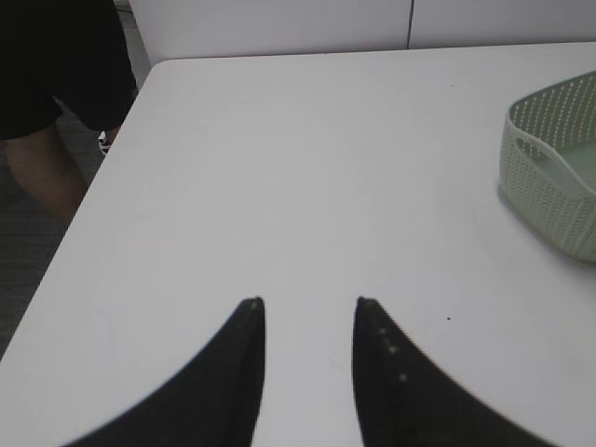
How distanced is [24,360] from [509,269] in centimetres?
41.1

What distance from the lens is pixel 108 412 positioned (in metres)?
0.34

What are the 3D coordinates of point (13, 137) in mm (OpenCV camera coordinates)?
(-579, -144, 940)

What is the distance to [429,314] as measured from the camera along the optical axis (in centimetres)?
36.8

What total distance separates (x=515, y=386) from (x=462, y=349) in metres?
0.04

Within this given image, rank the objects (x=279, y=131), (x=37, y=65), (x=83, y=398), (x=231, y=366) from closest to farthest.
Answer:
(x=231, y=366)
(x=83, y=398)
(x=279, y=131)
(x=37, y=65)

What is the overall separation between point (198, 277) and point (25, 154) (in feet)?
2.60

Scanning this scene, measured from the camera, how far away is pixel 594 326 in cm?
35.0

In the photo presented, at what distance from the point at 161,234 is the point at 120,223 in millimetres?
50

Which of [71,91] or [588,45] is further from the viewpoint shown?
[71,91]

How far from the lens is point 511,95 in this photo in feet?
1.81

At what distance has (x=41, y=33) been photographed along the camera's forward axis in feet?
2.50

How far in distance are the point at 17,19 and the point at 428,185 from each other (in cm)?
69.6

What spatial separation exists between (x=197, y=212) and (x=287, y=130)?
153 millimetres

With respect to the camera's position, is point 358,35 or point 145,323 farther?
point 358,35

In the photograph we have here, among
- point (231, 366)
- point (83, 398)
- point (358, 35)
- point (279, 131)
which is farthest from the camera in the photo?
point (358, 35)

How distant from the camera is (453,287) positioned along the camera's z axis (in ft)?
1.26

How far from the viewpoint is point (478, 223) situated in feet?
1.40

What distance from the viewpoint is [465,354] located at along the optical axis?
13.58 inches

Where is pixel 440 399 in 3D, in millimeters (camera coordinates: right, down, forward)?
(23, 31, 75)

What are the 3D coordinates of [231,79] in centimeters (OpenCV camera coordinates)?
(-9.2, -17.8, 63.4)

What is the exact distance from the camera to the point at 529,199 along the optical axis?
39.3 centimetres
